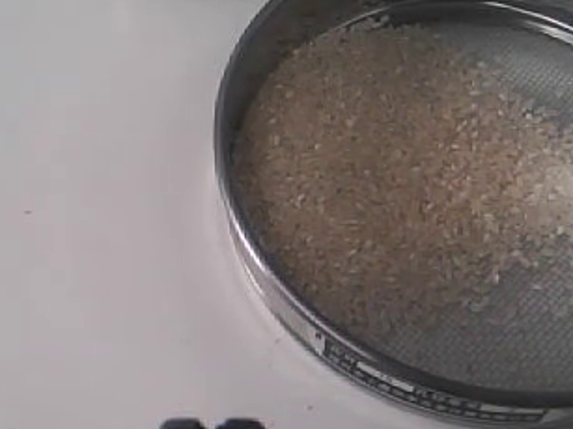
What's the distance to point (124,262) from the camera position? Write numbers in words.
Fourteen inches.
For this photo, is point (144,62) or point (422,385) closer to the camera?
Point (422,385).
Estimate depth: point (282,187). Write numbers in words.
Fifteen inches.
